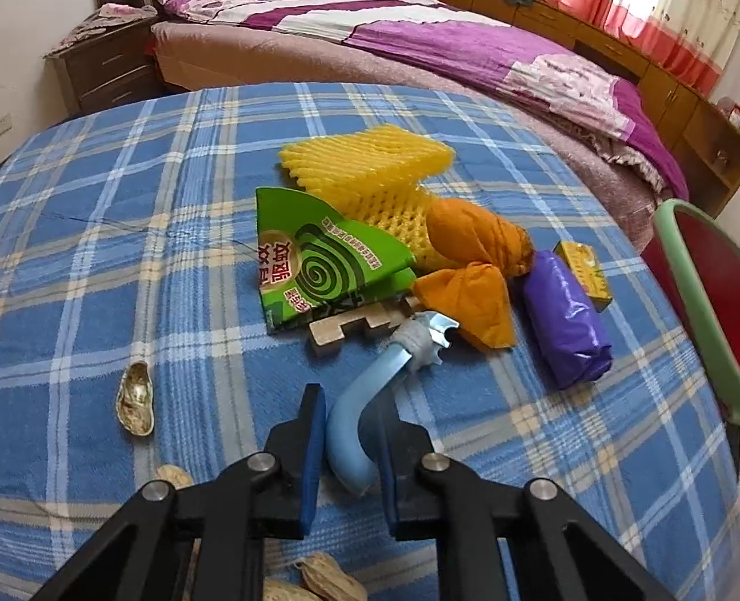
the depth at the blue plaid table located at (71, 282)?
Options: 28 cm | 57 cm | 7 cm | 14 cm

14 cm

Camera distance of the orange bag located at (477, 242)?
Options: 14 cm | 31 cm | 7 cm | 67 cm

14 cm

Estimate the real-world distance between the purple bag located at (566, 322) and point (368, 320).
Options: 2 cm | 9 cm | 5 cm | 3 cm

9 cm

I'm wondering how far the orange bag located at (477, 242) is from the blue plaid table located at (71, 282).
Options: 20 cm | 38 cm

20 cm

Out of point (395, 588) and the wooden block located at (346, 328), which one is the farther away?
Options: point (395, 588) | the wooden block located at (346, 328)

the wooden block located at (346, 328)

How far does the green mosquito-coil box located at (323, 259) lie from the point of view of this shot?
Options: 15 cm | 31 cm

15 cm

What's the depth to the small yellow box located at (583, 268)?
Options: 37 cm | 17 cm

17 cm

